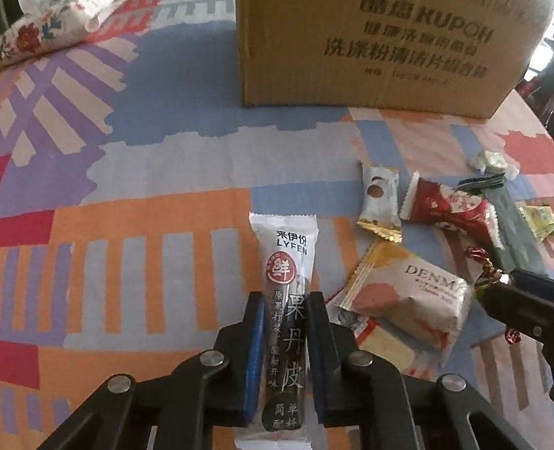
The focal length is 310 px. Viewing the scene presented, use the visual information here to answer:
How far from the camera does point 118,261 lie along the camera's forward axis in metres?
0.146

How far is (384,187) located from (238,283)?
9.6cm

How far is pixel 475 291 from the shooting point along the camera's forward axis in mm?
133

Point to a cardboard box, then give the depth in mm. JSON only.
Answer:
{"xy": [383, 30], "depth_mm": 150}

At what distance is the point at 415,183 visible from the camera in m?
0.170

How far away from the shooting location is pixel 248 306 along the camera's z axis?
10.9 cm

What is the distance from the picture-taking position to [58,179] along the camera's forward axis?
0.170 metres

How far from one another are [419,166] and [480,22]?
0.114 metres

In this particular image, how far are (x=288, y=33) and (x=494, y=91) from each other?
7.04 inches

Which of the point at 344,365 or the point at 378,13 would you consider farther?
the point at 378,13

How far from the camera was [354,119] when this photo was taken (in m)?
0.206

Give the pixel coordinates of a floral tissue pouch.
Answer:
[55, 19]

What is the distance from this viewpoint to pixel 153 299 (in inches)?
5.43

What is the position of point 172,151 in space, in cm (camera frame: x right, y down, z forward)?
(-6.7, -4.6, 18.3)

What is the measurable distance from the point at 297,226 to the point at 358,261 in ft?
0.136

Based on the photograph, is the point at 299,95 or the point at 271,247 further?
the point at 299,95

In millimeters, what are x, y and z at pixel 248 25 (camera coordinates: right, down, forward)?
(-17, -111, 144)

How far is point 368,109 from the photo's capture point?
214mm

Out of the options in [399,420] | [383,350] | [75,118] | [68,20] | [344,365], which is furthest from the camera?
[68,20]
